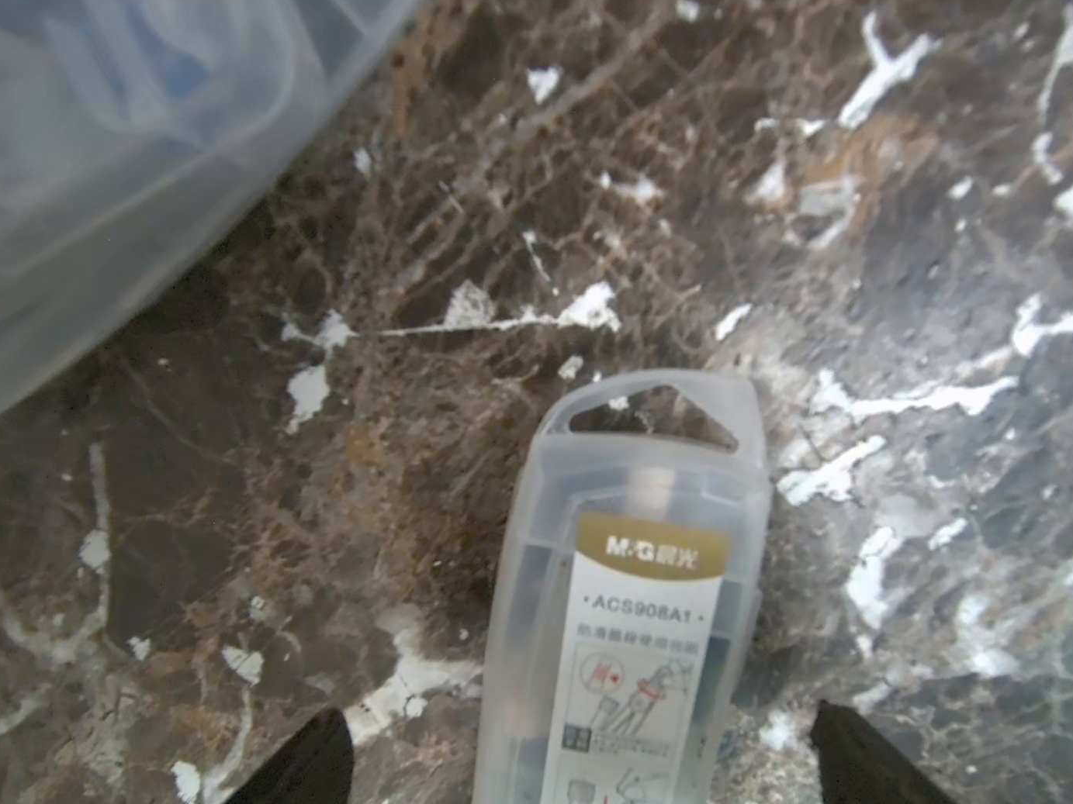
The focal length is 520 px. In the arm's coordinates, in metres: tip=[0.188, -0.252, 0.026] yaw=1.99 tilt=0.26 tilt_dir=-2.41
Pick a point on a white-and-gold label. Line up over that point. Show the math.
White-and-gold label: pixel (629, 607)
Where the gripper would land: (583, 738)
Error right in the image ≈ 0.007 m
Error up in the image ≈ 0.026 m
Image right, in the arm's axes = (cos(yaw), sin(yaw)) = (cos(1.99), sin(1.99)) = (-0.407, 0.913)
Image up, in the arm's axes = (-sin(yaw), cos(yaw)) = (-0.913, -0.407)
Move = error right × image right + error up × image up = 0.007 × (-0.407, 0.913) + 0.026 × (-0.913, -0.407) = (-0.027, -0.004) m
Target = tip + move = (0.188, -0.252) + (-0.027, -0.004) = (0.161, -0.256) m
Distance to move = √((-0.027)² + (-0.004)²) = 0.027 m
Lined up already (within 0.02 m)? 0.027 ≥ 0.02, so no
